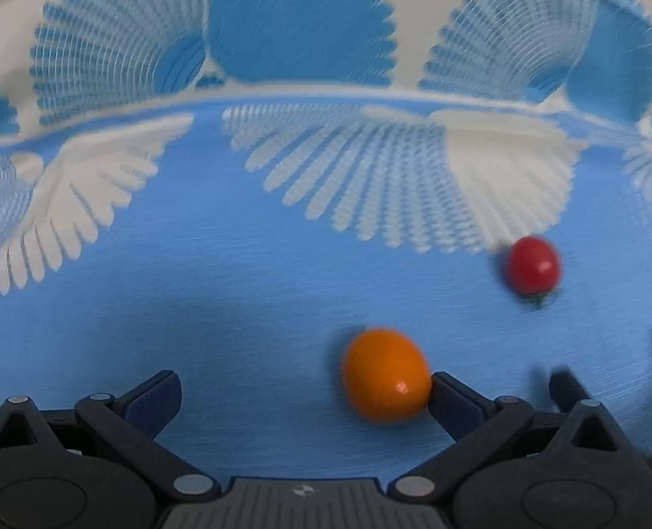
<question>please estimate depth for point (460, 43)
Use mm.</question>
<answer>About 238 mm</answer>
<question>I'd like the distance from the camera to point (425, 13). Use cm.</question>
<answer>About 22 cm</answer>
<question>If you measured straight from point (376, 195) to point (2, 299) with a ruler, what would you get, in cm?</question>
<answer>About 24 cm</answer>
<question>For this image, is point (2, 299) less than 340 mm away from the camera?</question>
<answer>Yep</answer>
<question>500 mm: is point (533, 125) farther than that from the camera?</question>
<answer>Nope</answer>
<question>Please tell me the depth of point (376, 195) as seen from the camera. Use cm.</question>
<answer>About 21 cm</answer>
